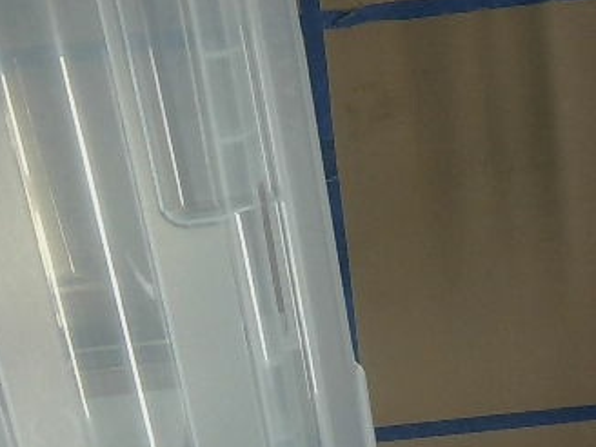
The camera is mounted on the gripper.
What is the Euclidean distance between point <338, 151> and point <417, 20>? In inches, please. No need to be exact. -> distance from point <338, 151> to point <417, 20> is roughly 3 inches
Determine whether point <362, 257> is positioned at a distance of less than 13 inches from the camera. Return a boolean. -> False
Camera distance of point <338, 151>? In inches, please. No need to be exact. -> The camera is separated from point <338, 151> by 17 inches.
How far away from the viewer does point <431, 391> sit? In inches, please. No need to be exact. -> Along the camera's viewing axis, point <431, 391> is 19 inches out.
Measure the straight-line distance from point <540, 77> to point <560, 211>. In inches, please. No need to be exact. -> Measured point to point, point <540, 77> and point <560, 211> are 3 inches apart.
Could you work out the distance between point <431, 391> and point <386, 198>? In inches, please. No need to be exact. -> The direct distance between point <431, 391> and point <386, 198> works out to 5 inches.
Estimate how far from the lens point <386, 198> is. In inches, please. No need to be exact. -> The camera depth at point <386, 198> is 18 inches.
So how far away from us is point <417, 20> in this picture? In inches, please. No need to be exact. -> The distance from the camera to point <417, 20> comes out to 17 inches.
